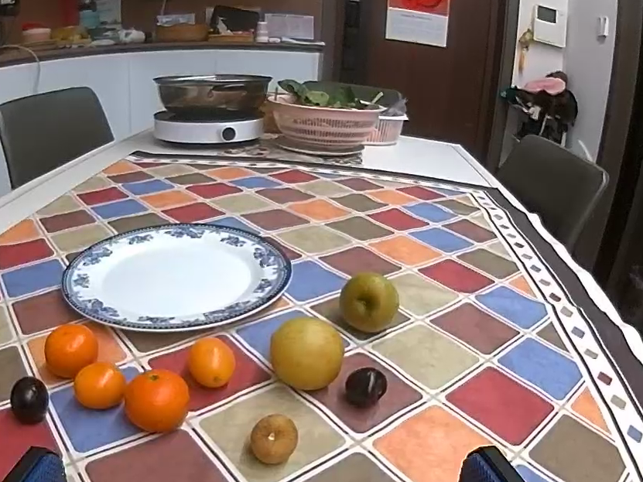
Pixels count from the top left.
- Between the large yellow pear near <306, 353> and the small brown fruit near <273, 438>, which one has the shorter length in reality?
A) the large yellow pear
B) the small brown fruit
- B) the small brown fruit
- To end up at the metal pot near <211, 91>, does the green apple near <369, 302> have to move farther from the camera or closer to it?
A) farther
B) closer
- A) farther
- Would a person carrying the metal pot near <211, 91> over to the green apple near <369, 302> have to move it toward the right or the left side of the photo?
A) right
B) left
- A) right
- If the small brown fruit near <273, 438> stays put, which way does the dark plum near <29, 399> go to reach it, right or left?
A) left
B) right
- B) right
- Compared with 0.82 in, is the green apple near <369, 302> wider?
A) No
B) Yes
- B) Yes
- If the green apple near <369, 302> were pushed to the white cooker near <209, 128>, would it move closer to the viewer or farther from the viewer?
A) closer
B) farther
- B) farther
